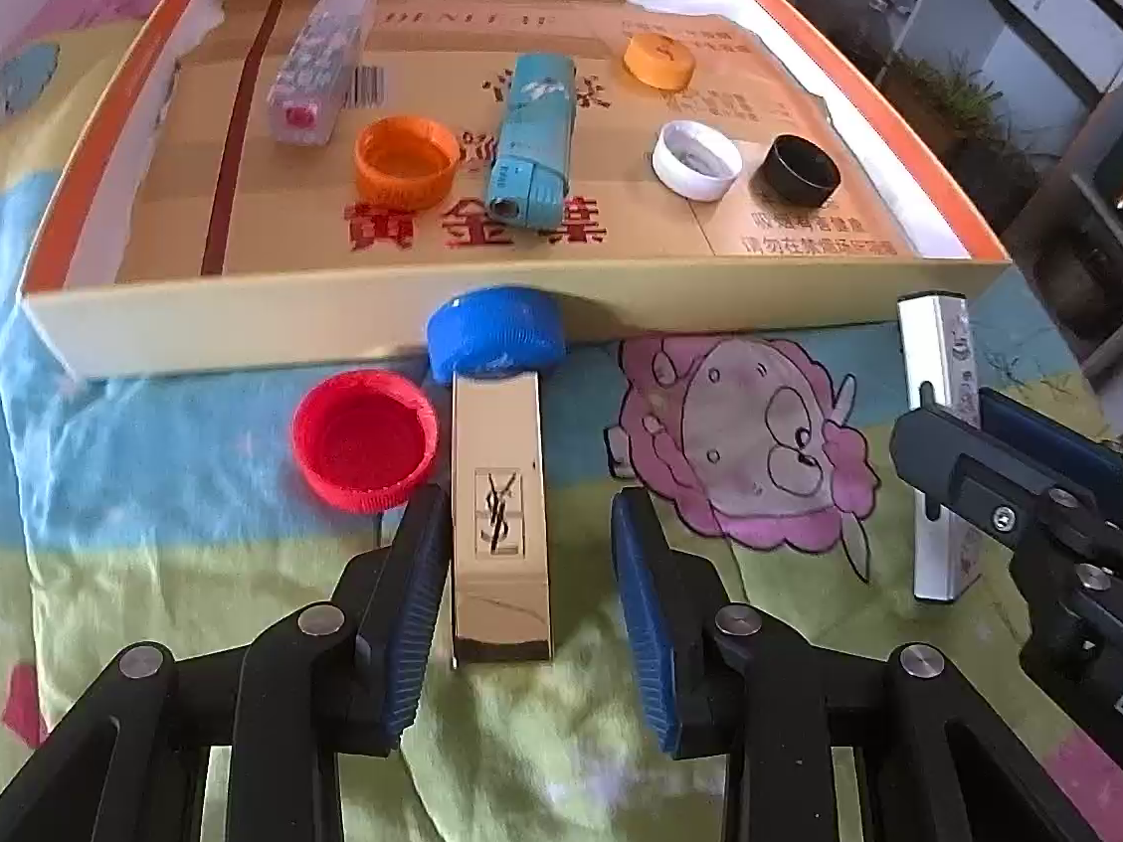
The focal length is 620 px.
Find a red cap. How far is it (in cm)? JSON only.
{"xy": [367, 427], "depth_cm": 12.8}
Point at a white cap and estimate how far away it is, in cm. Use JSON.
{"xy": [693, 158], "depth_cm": 20.7}
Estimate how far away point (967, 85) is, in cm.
111.5
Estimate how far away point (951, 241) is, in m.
0.202
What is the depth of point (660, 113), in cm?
22.4
